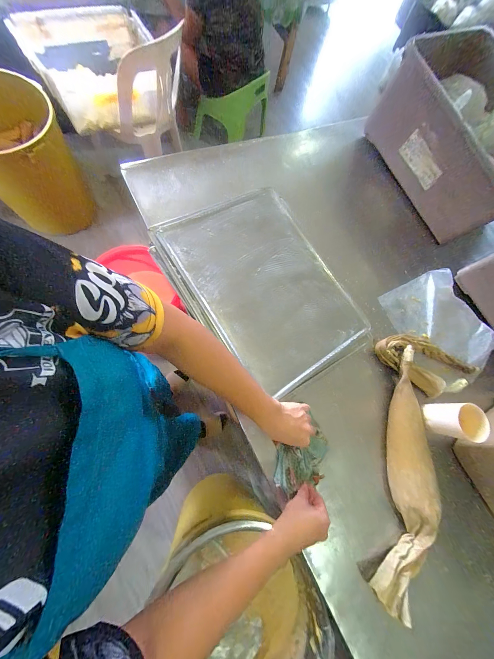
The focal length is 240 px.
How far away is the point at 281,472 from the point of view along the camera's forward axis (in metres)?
0.50

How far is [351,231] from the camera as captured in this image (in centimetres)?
90.6

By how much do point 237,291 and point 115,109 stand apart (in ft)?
4.05

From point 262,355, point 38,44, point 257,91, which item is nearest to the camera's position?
point 262,355

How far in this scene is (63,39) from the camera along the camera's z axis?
1053 millimetres

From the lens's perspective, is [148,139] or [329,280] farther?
[148,139]

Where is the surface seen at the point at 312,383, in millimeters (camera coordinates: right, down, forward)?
(149, 120, 555)

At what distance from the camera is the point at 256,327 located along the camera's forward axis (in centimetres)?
54.0

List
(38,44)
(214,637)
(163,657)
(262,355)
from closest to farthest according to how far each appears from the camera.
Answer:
(163,657), (214,637), (262,355), (38,44)

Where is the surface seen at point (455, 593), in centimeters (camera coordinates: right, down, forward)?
(50.4, 63.4, 60.0)

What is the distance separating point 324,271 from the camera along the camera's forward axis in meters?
0.61

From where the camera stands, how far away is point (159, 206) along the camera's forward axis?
629 millimetres

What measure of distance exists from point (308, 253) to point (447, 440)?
58.7cm

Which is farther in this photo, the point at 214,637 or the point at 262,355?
the point at 262,355

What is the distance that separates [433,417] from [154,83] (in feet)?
5.33

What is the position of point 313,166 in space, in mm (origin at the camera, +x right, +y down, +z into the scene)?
(224, -545, 783)

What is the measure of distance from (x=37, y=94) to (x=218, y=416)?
1732 millimetres

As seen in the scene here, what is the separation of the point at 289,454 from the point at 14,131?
176.8 centimetres

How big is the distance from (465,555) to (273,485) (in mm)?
588

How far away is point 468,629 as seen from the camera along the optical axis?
55.8 cm

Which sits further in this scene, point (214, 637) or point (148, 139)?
point (148, 139)

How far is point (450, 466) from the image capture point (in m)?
0.63

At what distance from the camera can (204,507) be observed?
110.7 cm
